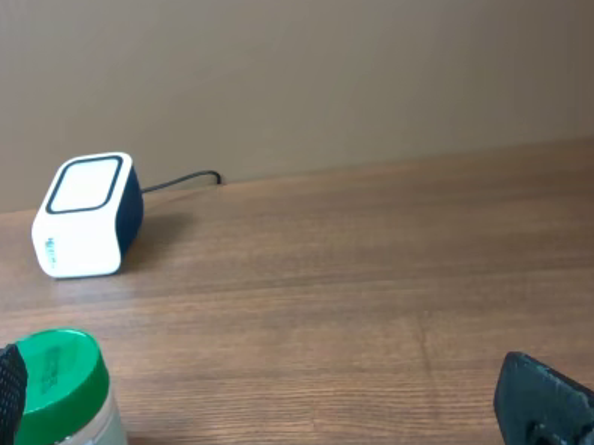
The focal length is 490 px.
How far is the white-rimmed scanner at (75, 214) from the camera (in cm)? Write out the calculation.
Real size ≈ 10.6 cm
Edge pixels: (36, 214), (142, 214)
Apparent size = 142 − 36 = 106 px
Distance from the camera = focal length × real size / apparent size = 490 × 10.6 / 106 = 49.0 cm
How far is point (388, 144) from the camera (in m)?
0.611
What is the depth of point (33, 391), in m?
0.238
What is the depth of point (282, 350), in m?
0.355
